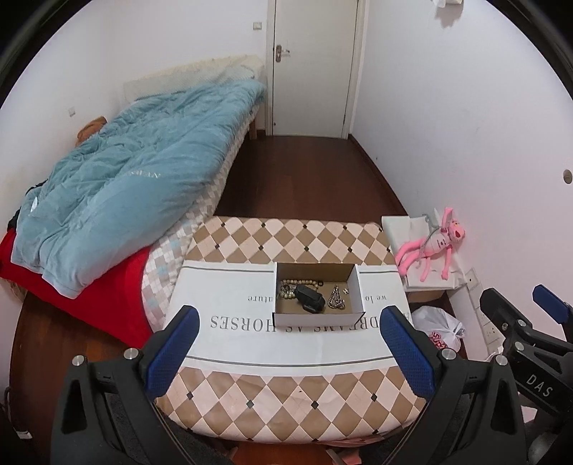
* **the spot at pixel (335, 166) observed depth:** 1.831 m.
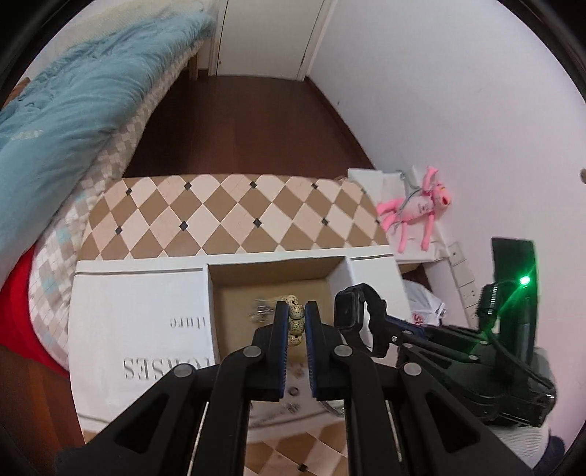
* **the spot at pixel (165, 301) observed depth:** 0.266 m.
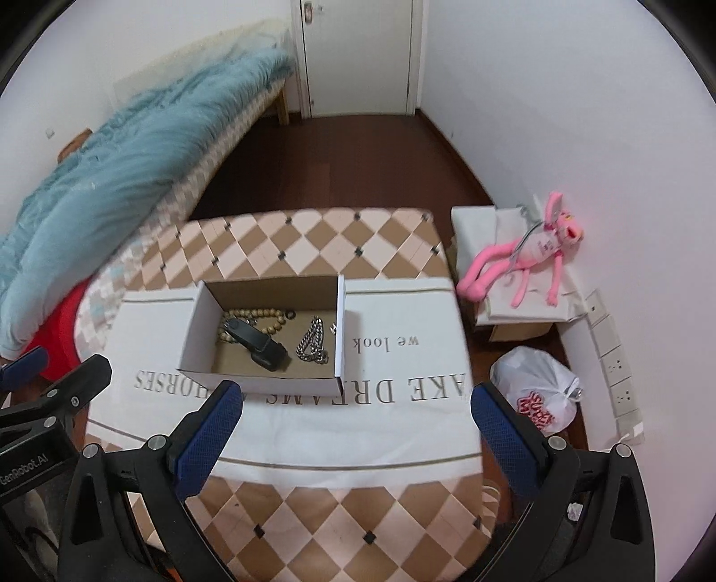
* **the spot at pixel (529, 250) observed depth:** 0.678 m.
